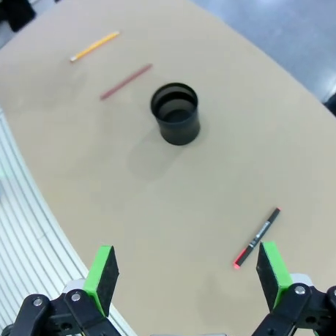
**Question:** What depth would a depth sensor at the camera report for the surface at column 324, row 307? Reply in plain English.
**Answer:** 82mm from the camera.

**Question:** What is the true 3D distance from the surface at column 29, row 188 to the surface at column 215, row 29? Reply in plain English.
**Answer:** My estimate is 665mm.

**Question:** Tell me if the surface at column 193, row 145 is nearer to the camera than 1000mm. True or false?
**Answer:** True.

**Question:** Could you estimate how far the surface at column 215, row 29 is from the camera? Reply in plain English.
**Answer:** Maybe 602mm.

**Question:** How far into the scene is the surface at column 107, row 286, counting from the camera? Reply in plain English.
**Answer:** Depth: 117mm.

